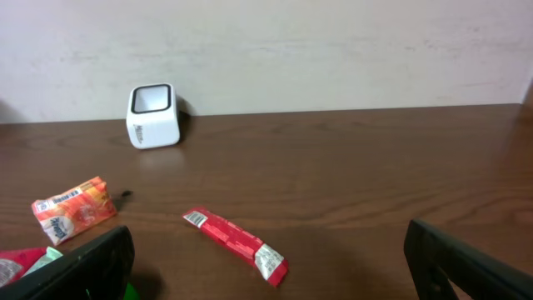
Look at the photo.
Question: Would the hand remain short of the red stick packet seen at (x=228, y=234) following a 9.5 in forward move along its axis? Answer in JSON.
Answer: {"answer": false}

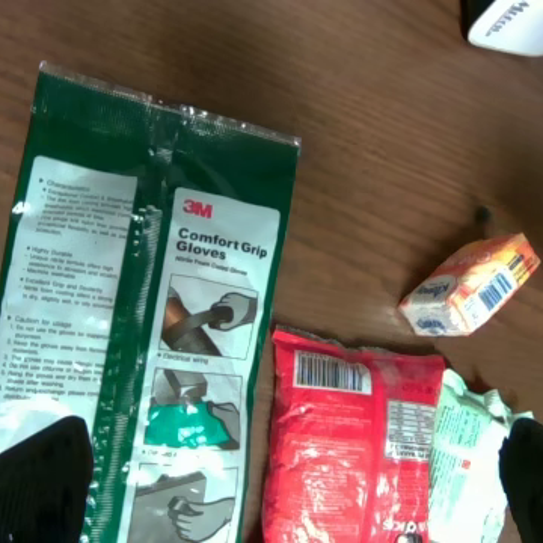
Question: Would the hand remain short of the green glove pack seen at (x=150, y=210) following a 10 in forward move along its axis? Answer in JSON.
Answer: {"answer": false}

